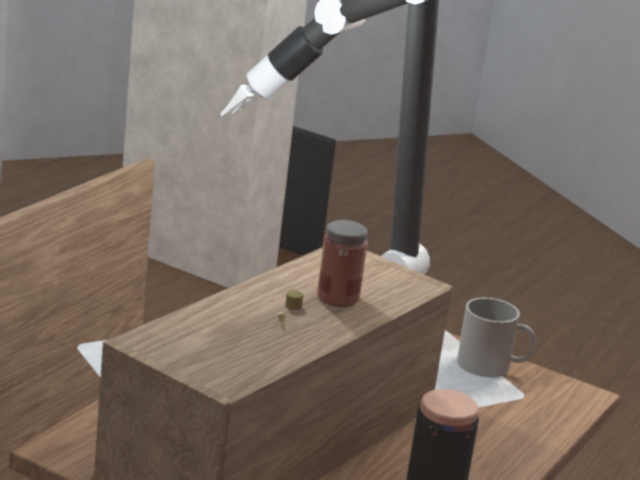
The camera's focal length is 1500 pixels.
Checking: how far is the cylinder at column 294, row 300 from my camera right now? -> 2.15 m
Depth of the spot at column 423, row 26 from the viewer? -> 2.36 m
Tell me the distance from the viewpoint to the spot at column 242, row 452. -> 1.95 m
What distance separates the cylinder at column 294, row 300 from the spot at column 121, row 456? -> 0.33 m
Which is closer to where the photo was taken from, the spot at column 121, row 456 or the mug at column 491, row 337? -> The spot at column 121, row 456
